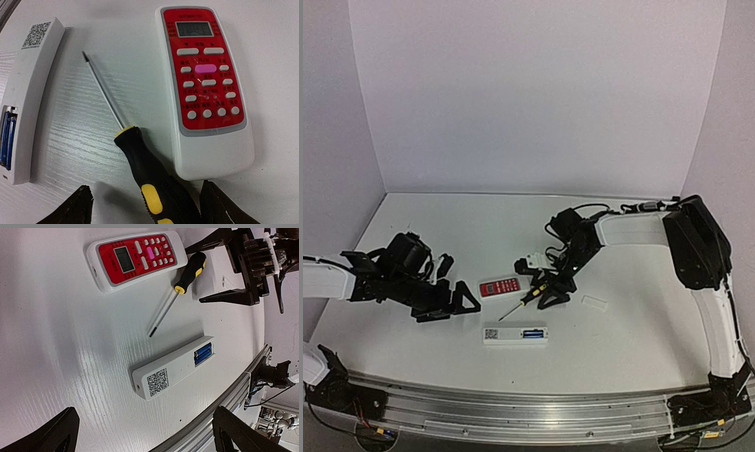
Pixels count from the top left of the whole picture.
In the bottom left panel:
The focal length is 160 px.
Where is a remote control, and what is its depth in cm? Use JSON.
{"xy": [175, 371], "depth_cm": 19.0}
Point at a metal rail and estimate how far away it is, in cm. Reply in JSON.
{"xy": [242, 381], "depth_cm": 39.1}
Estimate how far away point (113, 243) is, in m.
0.13
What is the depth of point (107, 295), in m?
0.15
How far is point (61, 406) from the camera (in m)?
0.13
